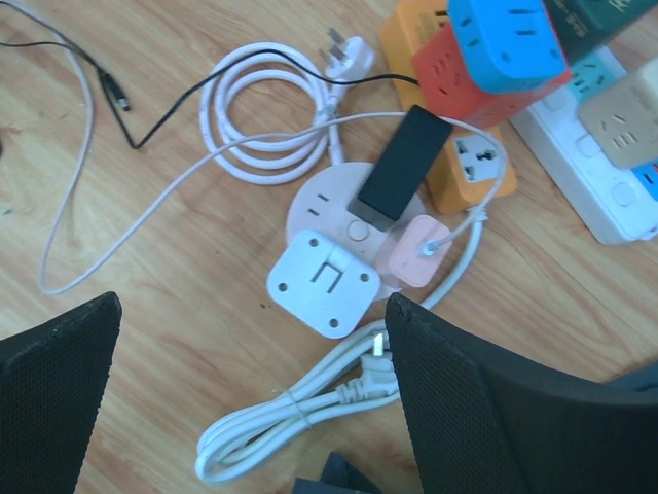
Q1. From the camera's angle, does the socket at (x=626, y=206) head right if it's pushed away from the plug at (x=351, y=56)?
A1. Yes.

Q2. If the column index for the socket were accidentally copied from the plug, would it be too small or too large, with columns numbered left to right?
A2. Too small.

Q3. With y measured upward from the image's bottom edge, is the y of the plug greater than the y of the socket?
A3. Yes.

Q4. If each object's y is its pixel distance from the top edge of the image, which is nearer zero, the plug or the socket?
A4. The plug.

